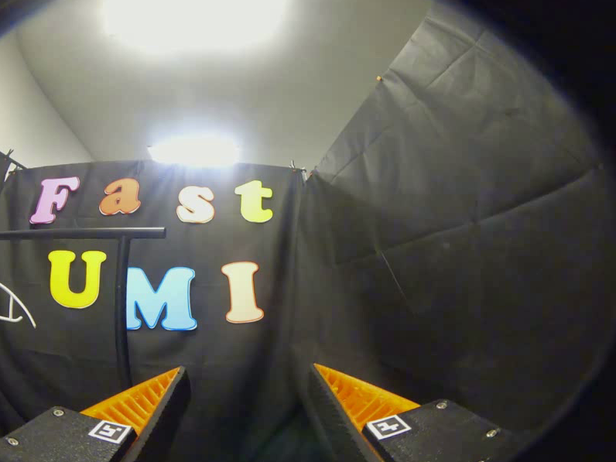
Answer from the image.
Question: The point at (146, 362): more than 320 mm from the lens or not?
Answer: yes

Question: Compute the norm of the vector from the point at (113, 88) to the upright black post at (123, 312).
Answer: around 2604 mm

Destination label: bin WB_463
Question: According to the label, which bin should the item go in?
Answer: Bin WB_463

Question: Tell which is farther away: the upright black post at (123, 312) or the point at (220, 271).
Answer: the point at (220, 271)

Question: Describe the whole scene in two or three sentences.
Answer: A gripper with two orange and black fingers points toward a backdrop of black cloth under bright ceiling lights. Colourful letters on the cloth spell "Fast UMI". On the left, a dark horizontal bar joins an upright post, with part of a white curved object at the edge.

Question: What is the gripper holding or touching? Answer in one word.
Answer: Nothing

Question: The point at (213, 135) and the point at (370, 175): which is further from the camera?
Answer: the point at (213, 135)

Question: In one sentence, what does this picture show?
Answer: An open gripper faces a black cloth backdrop decorated with large colourful letters.

